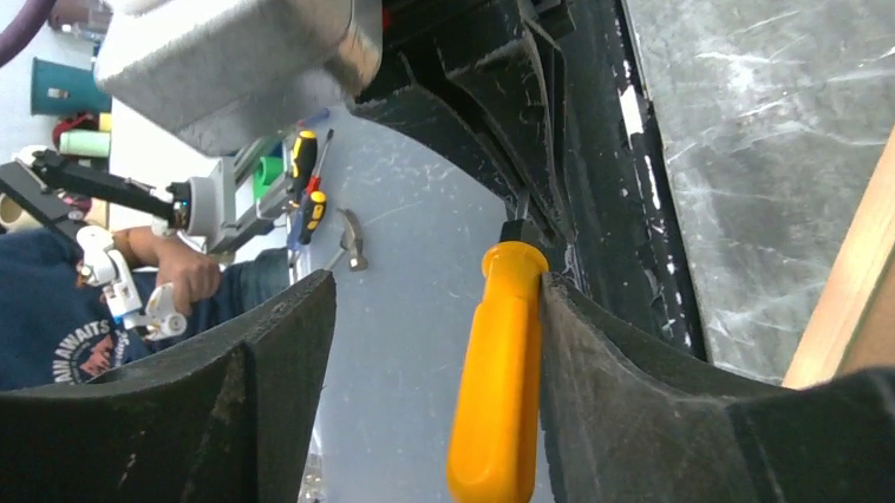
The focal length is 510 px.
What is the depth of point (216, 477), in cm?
7.5
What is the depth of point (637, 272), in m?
0.29
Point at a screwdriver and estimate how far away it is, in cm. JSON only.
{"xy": [491, 474], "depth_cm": 9.6}
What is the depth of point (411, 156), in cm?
49.4
